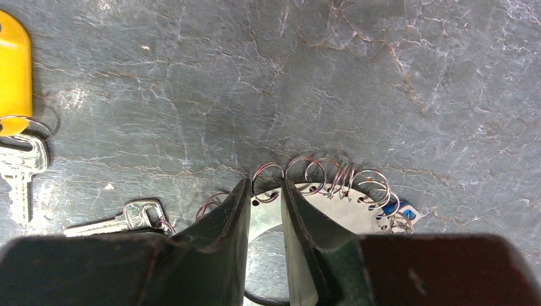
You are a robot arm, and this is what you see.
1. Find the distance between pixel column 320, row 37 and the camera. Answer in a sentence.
From where the picture was taken, pixel column 320, row 37 is about 0.128 metres away.
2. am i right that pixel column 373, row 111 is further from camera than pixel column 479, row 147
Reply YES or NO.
NO
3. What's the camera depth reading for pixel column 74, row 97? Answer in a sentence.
Looking through the camera, pixel column 74, row 97 is about 0.119 metres away.
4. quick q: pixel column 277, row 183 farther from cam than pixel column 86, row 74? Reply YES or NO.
YES
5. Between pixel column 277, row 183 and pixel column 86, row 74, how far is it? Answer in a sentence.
A straight line from pixel column 86, row 74 to pixel column 277, row 183 would be 0.107 metres long.
